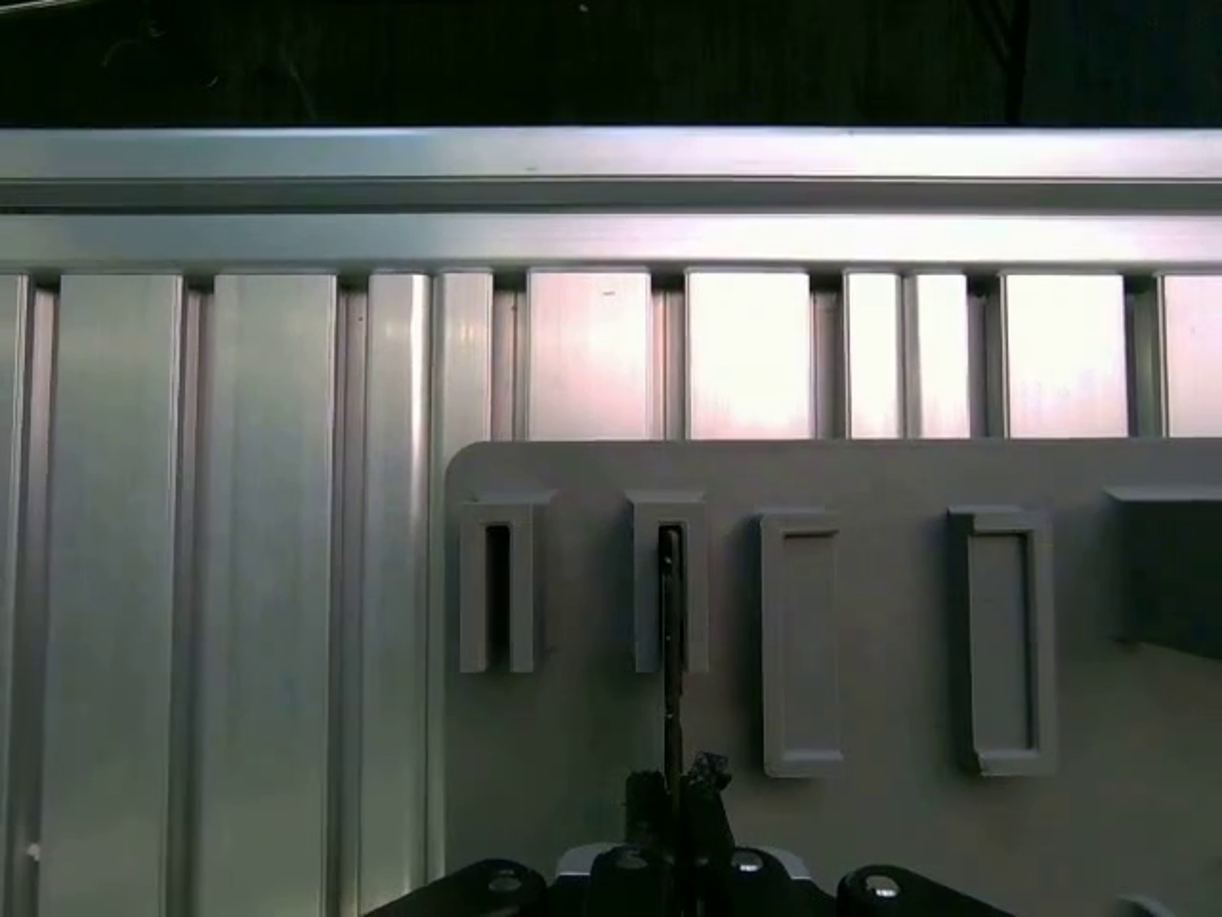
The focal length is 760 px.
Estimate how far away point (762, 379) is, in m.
0.186
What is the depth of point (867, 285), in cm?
18.8
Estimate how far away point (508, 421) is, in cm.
18.7
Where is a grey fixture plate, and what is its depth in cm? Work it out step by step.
Pixel: (927, 698)
Endpoints: (833, 442), (833, 877)
Apparent span = 877 - 442 = 435 px
Physical span ≈ 10.3 cm
Distance = focal length × physical span / apparent span = 760 × 10.3 / 435 = 18.0 cm
